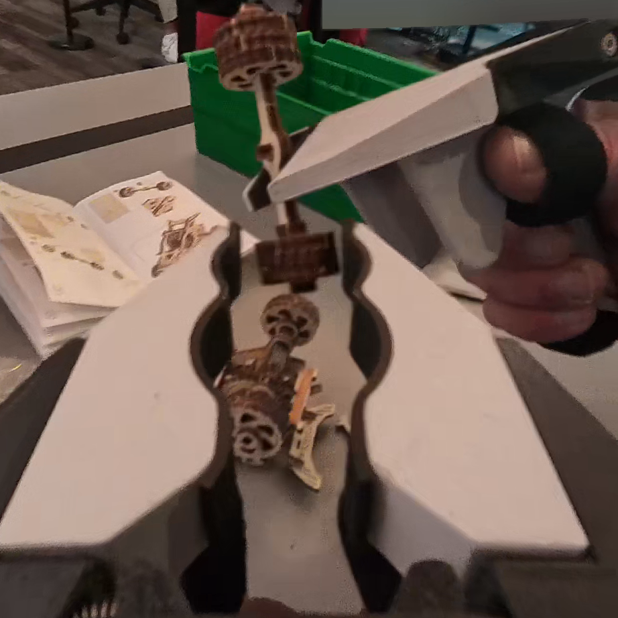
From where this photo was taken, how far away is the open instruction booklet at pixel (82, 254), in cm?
Roughly 37.6 cm.
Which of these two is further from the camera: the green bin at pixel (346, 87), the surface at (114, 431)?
The farther one is the green bin at pixel (346, 87).
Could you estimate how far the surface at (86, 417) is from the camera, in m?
0.078 m from the camera.
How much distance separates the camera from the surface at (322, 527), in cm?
The depth is 28.3 cm.
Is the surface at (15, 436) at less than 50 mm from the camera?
no
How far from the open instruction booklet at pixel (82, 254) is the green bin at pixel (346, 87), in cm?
Just about 42.3 cm.
